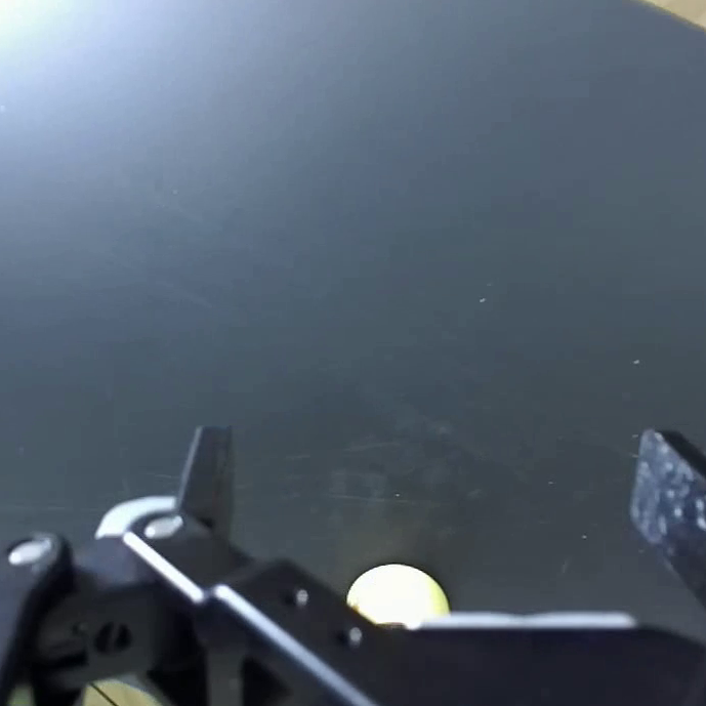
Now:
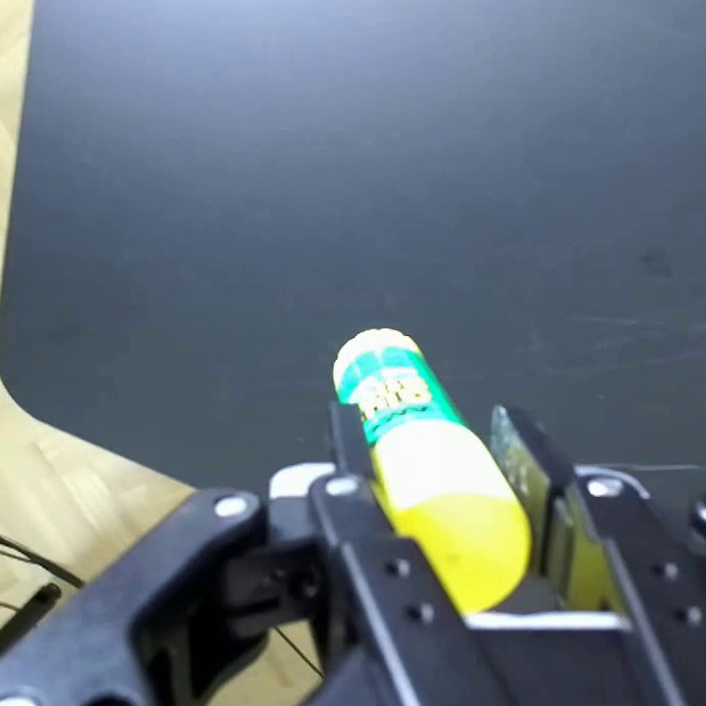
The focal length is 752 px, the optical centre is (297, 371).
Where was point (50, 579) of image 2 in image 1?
out of view
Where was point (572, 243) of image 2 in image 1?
[146, 424]
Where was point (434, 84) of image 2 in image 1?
[44, 307]
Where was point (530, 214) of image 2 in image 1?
[117, 402]
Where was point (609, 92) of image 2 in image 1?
[161, 329]
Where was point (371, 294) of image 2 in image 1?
[11, 445]
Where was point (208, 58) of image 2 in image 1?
out of view
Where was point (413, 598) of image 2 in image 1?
on the gripper
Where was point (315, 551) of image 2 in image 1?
on the gripper
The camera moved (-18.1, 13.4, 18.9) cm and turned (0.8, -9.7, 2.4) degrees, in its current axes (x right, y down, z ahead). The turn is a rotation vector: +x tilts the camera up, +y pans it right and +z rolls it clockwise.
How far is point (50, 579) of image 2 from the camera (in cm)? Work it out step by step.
Match in image 1: out of view, so can't triangulate
Depth: about 173.7 cm
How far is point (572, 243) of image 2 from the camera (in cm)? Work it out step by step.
Match in image 1: (146, 424)
Lens distortion: small
Corrected for the turn = (146, 424) rotated by (-0.8, 9.7, -2.4) degrees = (278, 437)
Disparity in x = 278 - 572 = -294 px
Pixels from centre = 278 - 297 = -19 px
Depth = (focal length * move right - pixels from centre * move ahead) / disparity = (752 * (-18.1) - (-19) * 18.9) / (-294) = (-13611.2 - (-359.1)) / (-294) = -13252.1 / (-294) = 45.1 cm
